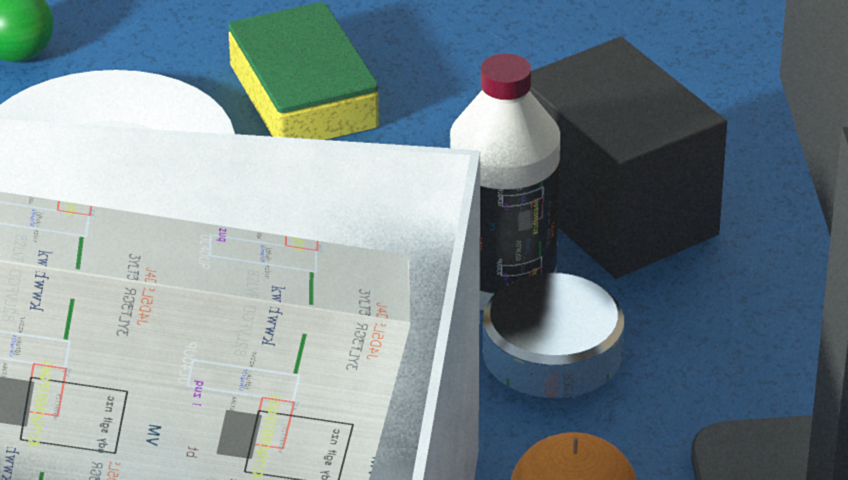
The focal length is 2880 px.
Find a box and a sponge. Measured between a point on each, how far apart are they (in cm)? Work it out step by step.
Box: at (632, 156), depth ≈ 176.4 cm
Sponge: at (304, 73), depth ≈ 193.2 cm
Difference across the image ≈ 21.6 cm
Depth difference = 193.2 - 176.4 = 16.8 cm
Straight-line distance = √(difference across the image² + depth difference²) = √(21.6² + 16.8²) = 27.4 cm
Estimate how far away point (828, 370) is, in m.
1.538
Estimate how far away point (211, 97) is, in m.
1.974
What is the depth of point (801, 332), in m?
1.774
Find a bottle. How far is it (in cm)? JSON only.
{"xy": [512, 174], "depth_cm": 172.4}
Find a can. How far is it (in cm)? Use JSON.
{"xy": [553, 336], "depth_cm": 171.9}
